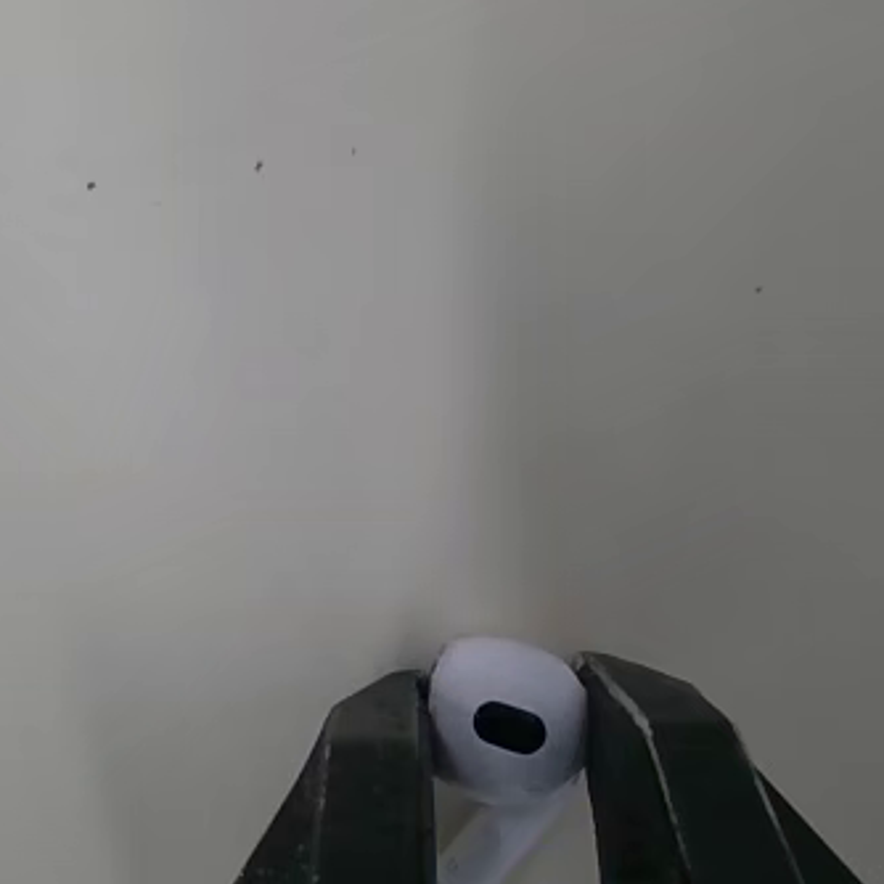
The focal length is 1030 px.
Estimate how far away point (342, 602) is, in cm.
10.0
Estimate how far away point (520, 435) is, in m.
0.096
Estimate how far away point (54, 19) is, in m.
0.085
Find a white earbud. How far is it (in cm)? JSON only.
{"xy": [506, 702], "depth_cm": 9.4}
